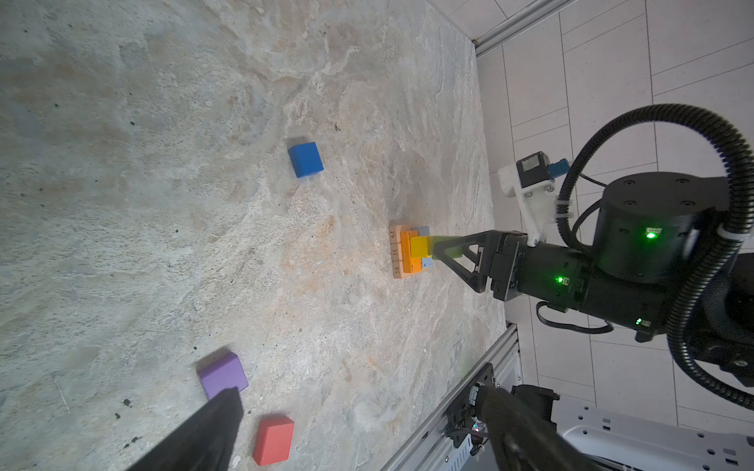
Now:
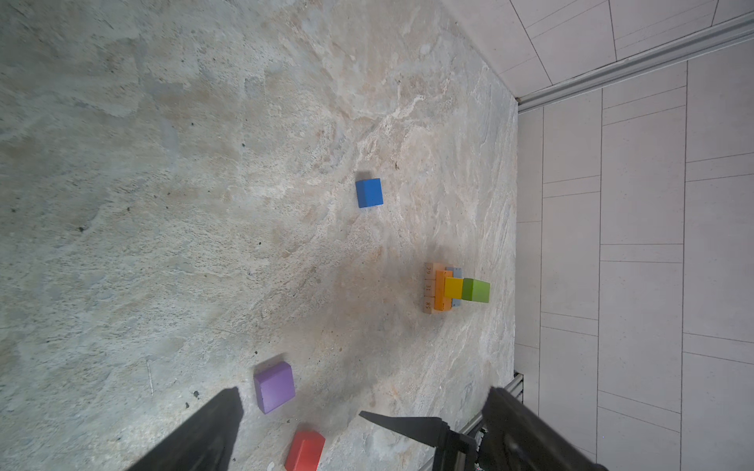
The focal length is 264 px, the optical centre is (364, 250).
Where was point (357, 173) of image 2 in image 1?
[288, 140]
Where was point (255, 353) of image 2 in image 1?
[194, 349]
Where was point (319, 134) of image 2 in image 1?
[231, 101]
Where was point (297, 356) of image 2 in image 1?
[248, 344]
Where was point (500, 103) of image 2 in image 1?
[453, 47]
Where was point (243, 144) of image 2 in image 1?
[132, 122]
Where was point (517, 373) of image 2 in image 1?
[510, 324]
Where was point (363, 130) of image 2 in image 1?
[288, 92]
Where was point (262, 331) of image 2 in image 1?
[199, 325]
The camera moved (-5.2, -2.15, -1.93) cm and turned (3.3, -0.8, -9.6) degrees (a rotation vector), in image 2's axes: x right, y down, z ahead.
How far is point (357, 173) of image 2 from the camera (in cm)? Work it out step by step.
Match in image 1: (288, 140)
Lens distortion: small
Without the rotation = (288, 140) rotated by (-3.3, 0.8, 9.6) degrees = (311, 147)
Parallax in x = 311 - 357 = -46 px
Pixels from centre = 311 - 364 = -53 px
Depth = (focal length · move right - pixels from centre · move ahead) / parallax = (264 · (-5.2) - (-53) · (-1.93)) / (-46) = (-1372.8 - 102.29) / (-46) = -1475.09 / (-46) = 32.1 cm
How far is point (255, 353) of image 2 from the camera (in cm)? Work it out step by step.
Match in image 1: (194, 349)
Lens distortion: small, but non-square pixels can throw off triangulation
Depth ≈ 23.5 cm
